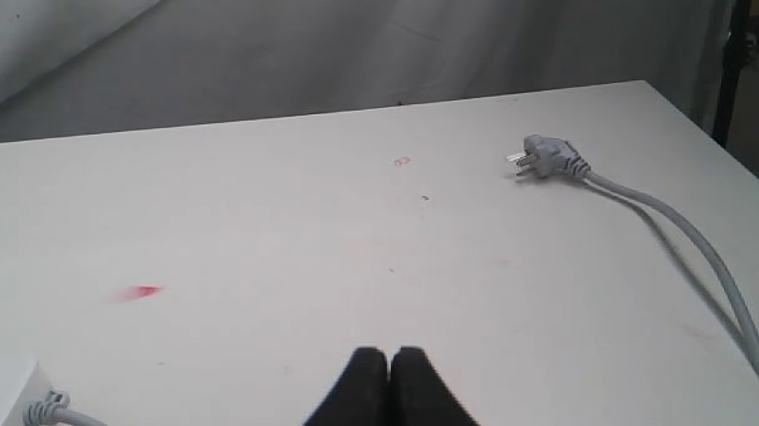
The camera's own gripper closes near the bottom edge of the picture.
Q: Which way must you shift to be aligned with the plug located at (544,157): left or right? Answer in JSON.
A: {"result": "right"}
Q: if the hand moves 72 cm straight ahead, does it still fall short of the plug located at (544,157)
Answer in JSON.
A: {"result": false}
